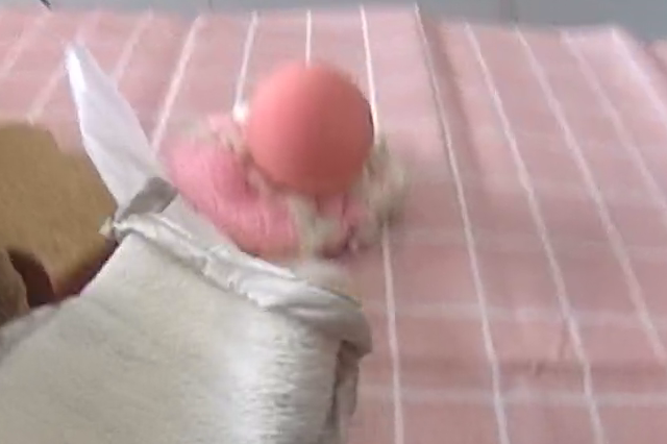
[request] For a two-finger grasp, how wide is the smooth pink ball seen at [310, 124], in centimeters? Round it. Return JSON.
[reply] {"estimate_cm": 5}
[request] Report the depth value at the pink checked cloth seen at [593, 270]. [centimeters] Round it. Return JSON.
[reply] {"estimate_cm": 34}
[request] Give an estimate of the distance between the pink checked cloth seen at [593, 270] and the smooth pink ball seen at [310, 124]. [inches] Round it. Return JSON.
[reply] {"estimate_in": 6}
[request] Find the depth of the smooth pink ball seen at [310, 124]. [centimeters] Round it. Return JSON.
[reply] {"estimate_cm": 30}
